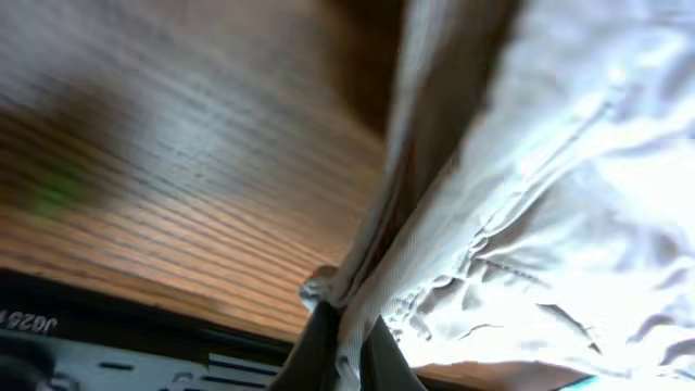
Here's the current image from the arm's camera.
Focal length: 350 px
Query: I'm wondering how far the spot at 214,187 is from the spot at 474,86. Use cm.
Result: 11.2 cm
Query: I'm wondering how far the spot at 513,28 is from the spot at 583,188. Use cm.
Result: 9.9 cm
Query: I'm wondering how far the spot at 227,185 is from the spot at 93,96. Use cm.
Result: 5.5 cm
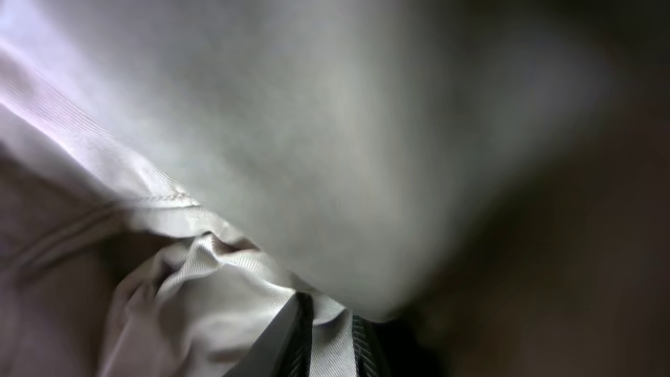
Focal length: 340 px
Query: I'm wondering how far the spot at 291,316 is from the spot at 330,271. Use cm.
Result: 2.2 cm
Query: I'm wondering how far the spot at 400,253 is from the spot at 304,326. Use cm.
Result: 3.0 cm
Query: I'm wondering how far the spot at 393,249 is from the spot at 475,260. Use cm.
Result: 2.0 cm
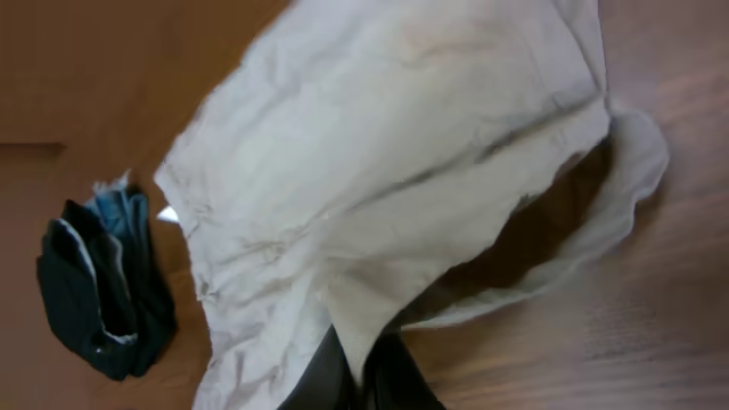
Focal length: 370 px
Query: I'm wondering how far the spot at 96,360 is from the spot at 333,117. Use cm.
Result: 56.7 cm
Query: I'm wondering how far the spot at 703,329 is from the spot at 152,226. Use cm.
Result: 68.2 cm
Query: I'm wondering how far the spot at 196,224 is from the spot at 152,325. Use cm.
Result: 19.9 cm
